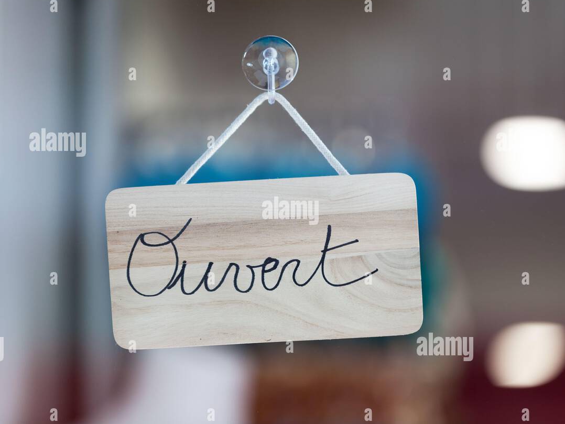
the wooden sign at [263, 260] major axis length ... 18.0 cm.
